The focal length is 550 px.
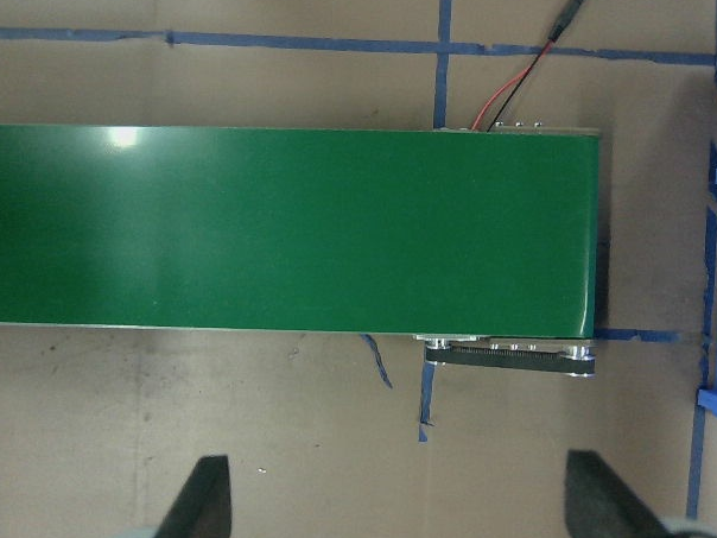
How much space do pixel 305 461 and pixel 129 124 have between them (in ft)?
1.084

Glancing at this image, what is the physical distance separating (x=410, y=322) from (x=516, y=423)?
0.157 meters

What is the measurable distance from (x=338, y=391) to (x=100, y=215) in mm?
240

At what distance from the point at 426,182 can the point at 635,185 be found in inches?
7.86

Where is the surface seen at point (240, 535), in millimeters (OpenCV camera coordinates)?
(-104, 235, 487)

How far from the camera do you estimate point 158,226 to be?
1.337ft

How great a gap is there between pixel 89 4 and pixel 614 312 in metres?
0.525

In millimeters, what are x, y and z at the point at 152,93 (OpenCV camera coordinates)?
(-177, -151, 473)

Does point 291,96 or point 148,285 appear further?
point 291,96

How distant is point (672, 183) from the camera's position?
474 mm

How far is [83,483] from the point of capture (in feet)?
1.595

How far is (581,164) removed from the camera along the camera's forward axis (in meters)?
0.405

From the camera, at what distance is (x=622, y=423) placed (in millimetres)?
482

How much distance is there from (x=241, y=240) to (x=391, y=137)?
0.134 m

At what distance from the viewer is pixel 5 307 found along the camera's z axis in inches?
16.17

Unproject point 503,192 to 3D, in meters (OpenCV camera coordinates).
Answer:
(0.107, -0.056, 0.406)

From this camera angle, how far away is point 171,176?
40.6 centimetres

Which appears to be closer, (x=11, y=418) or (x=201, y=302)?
(x=201, y=302)

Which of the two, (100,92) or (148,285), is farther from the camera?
(100,92)

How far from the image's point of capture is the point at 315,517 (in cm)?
48.6

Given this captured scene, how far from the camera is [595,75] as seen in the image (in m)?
0.471
